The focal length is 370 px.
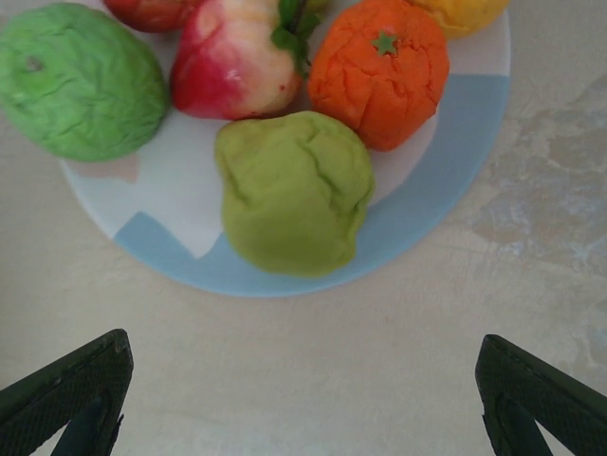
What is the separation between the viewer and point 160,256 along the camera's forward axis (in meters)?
0.200

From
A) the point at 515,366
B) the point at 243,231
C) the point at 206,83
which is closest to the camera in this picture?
the point at 515,366

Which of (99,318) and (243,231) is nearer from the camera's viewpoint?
(243,231)

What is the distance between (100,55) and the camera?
0.152 m

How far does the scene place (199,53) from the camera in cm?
16.1

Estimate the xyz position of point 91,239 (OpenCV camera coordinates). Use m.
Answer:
(-0.120, 0.008, 0.212)

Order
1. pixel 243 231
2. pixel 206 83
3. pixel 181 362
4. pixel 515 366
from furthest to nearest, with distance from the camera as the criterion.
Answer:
1. pixel 181 362
2. pixel 206 83
3. pixel 243 231
4. pixel 515 366

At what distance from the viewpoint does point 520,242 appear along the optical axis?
182 mm

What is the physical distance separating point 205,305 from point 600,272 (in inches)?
7.74

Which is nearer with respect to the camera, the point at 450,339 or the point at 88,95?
the point at 88,95

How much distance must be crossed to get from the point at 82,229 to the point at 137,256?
43mm

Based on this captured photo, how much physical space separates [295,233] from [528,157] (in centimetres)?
13.3

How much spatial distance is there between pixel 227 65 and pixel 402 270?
126mm

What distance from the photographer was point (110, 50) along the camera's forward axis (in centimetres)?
15.4

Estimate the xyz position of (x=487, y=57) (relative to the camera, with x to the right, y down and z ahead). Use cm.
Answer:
(9.4, -8.5, 18.7)

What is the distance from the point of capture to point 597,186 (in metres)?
0.180

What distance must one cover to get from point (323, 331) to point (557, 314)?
0.112 metres

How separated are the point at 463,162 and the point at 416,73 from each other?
2.36 inches

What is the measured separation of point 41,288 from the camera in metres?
0.214

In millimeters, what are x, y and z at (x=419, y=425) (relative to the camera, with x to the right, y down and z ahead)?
(58, 97, 180)

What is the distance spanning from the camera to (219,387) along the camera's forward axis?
0.194 metres

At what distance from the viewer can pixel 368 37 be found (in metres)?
0.144

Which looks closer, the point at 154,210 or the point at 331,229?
the point at 331,229
